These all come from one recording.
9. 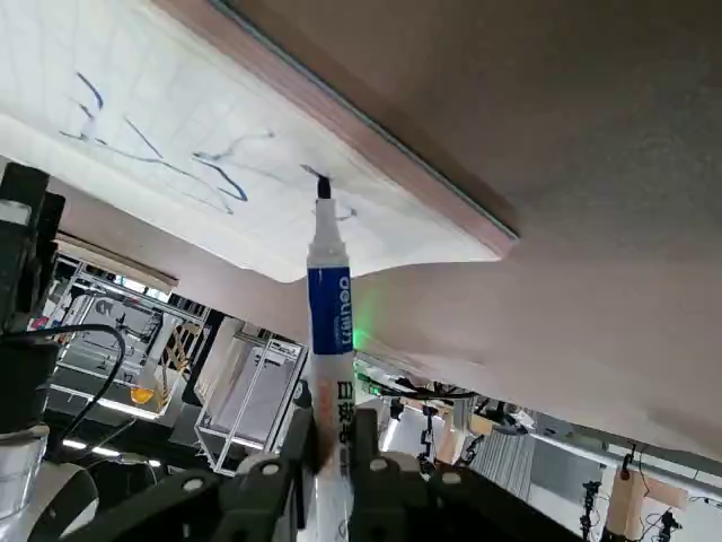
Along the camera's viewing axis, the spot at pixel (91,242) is 0.696 m out.
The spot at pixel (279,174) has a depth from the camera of 0.148 m.
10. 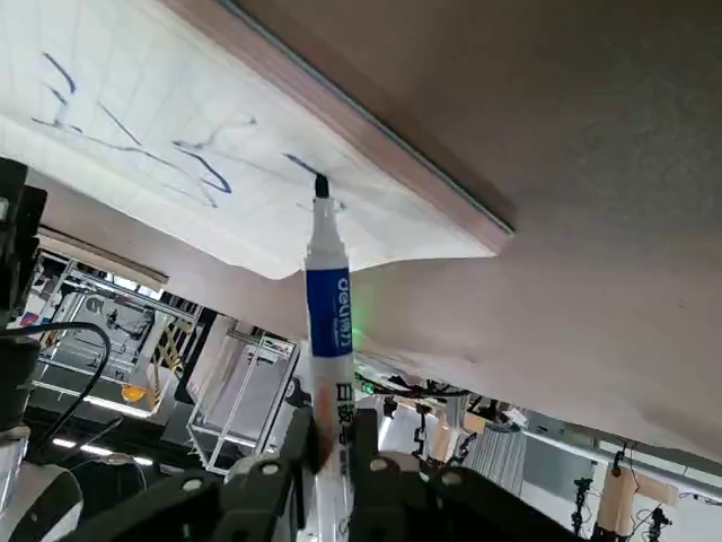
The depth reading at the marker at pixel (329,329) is 0.126 m.
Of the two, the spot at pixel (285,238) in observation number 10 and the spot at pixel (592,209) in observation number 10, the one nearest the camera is the spot at pixel (592,209) in observation number 10.
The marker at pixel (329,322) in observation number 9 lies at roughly 0.126 m from the camera.
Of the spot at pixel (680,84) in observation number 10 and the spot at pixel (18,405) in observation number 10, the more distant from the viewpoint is the spot at pixel (18,405) in observation number 10.
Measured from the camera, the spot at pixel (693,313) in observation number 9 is 0.162 m away.
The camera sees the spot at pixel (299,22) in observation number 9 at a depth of 0.094 m.
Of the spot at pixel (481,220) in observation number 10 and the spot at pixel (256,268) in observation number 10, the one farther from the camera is the spot at pixel (256,268) in observation number 10.
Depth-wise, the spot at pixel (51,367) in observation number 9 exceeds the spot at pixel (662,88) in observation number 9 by 0.231 m.
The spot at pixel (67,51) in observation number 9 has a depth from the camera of 0.120 m.
